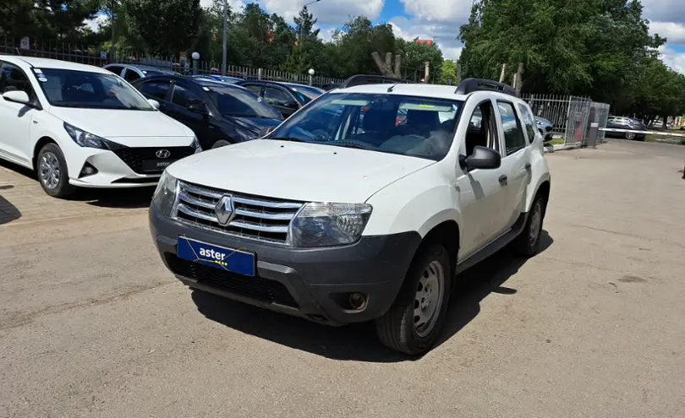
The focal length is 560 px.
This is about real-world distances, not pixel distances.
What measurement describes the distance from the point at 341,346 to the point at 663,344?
8.07 ft

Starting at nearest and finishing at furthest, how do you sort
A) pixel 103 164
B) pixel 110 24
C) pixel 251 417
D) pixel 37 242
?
1. pixel 251 417
2. pixel 37 242
3. pixel 103 164
4. pixel 110 24

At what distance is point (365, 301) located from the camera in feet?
10.5

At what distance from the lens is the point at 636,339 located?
4250 millimetres

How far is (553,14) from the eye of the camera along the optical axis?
38344 millimetres

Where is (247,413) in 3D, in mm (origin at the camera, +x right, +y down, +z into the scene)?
(-494, 1062, 2900)

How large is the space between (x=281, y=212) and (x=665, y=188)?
43.8ft

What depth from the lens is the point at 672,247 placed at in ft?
24.2

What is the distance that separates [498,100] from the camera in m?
5.21

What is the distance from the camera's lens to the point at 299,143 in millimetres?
4379

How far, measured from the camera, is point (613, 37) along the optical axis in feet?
138

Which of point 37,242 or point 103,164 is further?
point 103,164

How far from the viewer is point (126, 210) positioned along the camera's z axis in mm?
7035

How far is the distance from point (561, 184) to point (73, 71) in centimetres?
1047

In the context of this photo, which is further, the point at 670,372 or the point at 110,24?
the point at 110,24

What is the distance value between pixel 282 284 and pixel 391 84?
9.43 feet

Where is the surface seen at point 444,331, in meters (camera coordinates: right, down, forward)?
(0.76, 0.91, 4.15)

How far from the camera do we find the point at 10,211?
6414mm

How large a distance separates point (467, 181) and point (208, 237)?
189cm

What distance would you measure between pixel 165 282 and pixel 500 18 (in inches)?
1655

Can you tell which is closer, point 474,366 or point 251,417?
point 251,417

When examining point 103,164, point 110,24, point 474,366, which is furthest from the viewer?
point 110,24

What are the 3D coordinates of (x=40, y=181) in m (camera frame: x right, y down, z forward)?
(-3.99, -0.36, 7.37)
